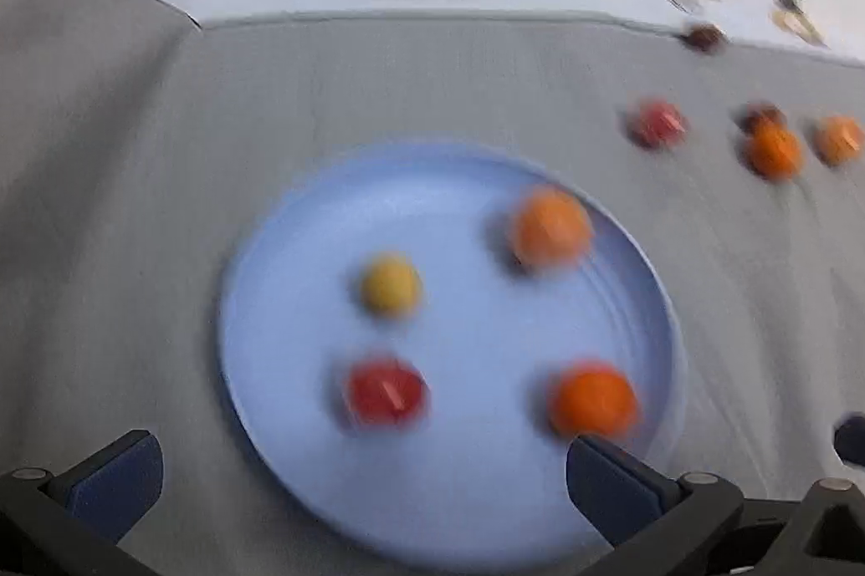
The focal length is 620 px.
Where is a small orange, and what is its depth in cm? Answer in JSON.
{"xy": [592, 399], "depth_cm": 23.5}
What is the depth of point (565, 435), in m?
0.24
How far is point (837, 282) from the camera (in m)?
0.30
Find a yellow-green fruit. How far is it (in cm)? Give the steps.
Position in the image: (392, 285)
Edge pixels: (360, 285), (422, 285)
Size in the image = 422 - 360 = 62 px
Actual size ≈ 2.7 cm
Depth = focal length * actual size / size in the image = 620 * 2.7 / 62 = 27.0 cm
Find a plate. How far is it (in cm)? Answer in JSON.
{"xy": [467, 489], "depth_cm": 23.6}
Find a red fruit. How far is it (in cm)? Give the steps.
Position in the image: (383, 391)
Edge pixels: (345, 392), (427, 392)
Size in the image = 427 - 345 = 82 px
Actual size ≈ 3.2 cm
Depth = focal length * actual size / size in the image = 620 * 3.2 / 82 = 24.2 cm
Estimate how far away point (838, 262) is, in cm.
30.7
